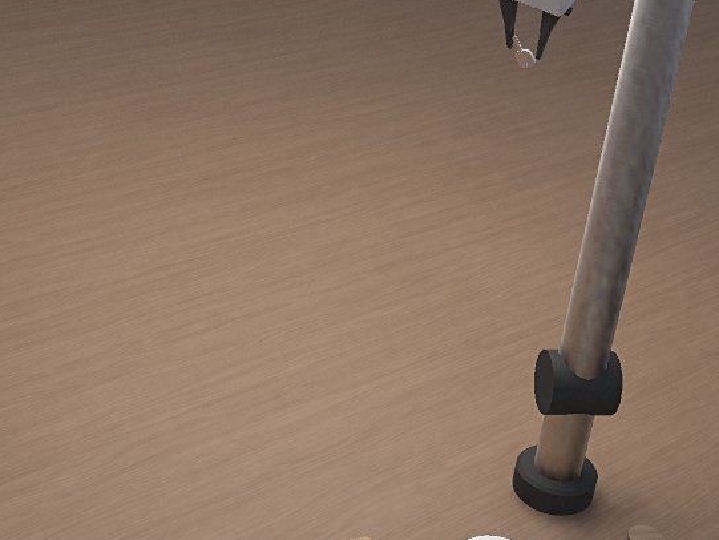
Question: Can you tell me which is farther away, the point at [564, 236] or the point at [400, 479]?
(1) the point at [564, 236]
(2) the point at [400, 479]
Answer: 1

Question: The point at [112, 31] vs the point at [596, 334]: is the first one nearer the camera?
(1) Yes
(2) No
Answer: 2

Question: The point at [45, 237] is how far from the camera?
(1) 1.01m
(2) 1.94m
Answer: 2

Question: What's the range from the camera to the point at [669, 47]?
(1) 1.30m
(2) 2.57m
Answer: 1

